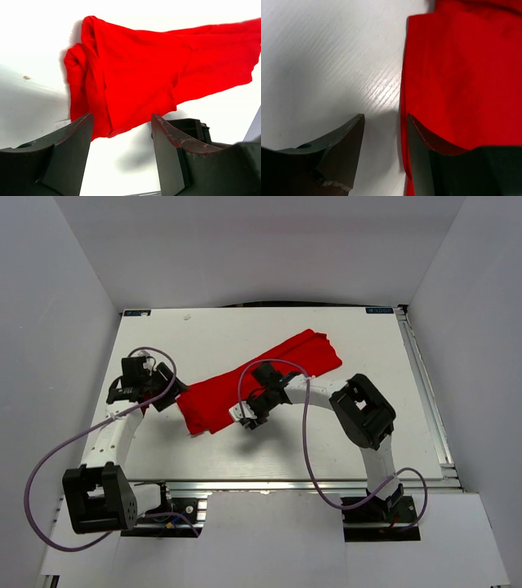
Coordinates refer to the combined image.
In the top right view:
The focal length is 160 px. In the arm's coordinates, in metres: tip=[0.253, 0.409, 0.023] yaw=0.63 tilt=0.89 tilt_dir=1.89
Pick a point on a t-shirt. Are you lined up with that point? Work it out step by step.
T-shirt: pixel (464, 73)
Spot straight below the gripper: (382, 116)
Offset right in the image ≈ 0.078 m
Offset up in the image ≈ 0.044 m
Image right, in the arm's axes = (cos(yaw), sin(yaw)) = (cos(0.63), sin(0.63)) = (0.808, 0.589)
Image up, in the arm's axes = (-sin(yaw), cos(yaw)) = (-0.589, 0.808)
Move = offset right * image right + offset up * image up = 0.078 * (0.808, 0.589) + 0.044 * (-0.589, 0.808) = (0.037, 0.081) m
Target = tip + move = (0.253, 0.409) + (0.037, 0.081) = (0.290, 0.490) m
Distance to move = sqrt(0.037^2 + 0.081^2) = 0.089 m
Lined up (within 0.02 m)? 0.089 >= 0.02, so no
